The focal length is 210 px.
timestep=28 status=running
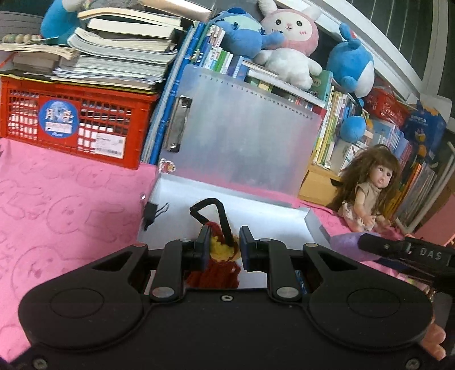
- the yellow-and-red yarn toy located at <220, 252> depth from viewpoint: 14.3 cm
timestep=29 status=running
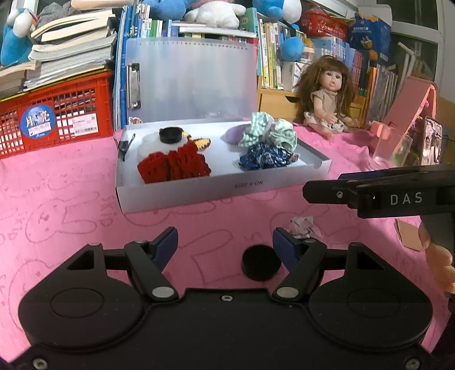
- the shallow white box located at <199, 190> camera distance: 23.3 cm
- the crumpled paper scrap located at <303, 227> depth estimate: 21.8 cm
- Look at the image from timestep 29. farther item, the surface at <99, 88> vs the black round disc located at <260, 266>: The surface at <99, 88>
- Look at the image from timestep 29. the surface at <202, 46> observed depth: 41.8 cm
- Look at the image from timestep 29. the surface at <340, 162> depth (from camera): 38.9 cm
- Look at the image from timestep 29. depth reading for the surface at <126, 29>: 33.0 cm
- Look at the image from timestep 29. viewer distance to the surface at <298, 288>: 6.1 cm
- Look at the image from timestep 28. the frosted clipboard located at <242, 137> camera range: 41.5 cm
